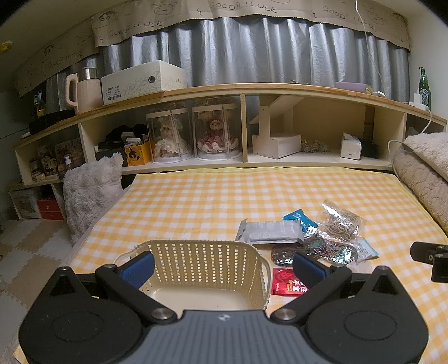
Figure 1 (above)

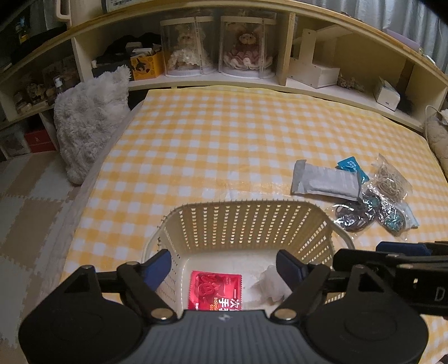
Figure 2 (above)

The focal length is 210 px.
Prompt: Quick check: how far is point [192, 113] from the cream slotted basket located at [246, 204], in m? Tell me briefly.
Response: Close to 0.348 meters.

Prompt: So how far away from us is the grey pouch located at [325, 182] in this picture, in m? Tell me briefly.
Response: About 0.348 meters from the camera.

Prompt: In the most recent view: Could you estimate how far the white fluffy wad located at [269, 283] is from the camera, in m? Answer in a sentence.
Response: It's about 0.255 meters away.

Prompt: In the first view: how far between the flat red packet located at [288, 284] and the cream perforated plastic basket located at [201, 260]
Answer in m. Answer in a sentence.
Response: My estimate is 0.157 meters.

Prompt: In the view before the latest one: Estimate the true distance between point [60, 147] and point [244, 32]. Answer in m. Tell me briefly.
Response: About 1.270 meters apart.

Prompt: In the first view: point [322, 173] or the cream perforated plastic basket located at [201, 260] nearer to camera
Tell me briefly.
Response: Should be the cream perforated plastic basket located at [201, 260].

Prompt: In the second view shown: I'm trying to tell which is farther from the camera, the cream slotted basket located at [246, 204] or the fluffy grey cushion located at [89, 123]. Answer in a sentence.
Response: It would be the fluffy grey cushion.

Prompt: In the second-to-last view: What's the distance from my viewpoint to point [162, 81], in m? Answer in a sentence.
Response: The depth is 0.609 meters.

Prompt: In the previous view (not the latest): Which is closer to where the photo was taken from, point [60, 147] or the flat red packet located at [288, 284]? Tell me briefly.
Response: the flat red packet located at [288, 284]

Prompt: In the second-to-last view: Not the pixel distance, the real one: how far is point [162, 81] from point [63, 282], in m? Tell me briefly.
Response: 0.721 meters or so.

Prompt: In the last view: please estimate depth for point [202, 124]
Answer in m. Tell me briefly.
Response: Estimated at 0.448 meters.

